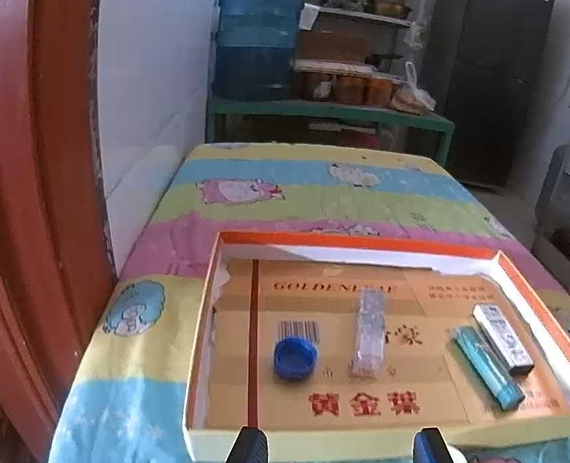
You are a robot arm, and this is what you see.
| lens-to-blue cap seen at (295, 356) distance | 28.6 cm |
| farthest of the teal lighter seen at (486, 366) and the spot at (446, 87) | The spot at (446, 87) |
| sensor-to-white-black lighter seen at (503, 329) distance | 31.4 cm |
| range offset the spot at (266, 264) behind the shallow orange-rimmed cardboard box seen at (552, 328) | 10.0 cm |
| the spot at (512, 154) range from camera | 230.5 cm |
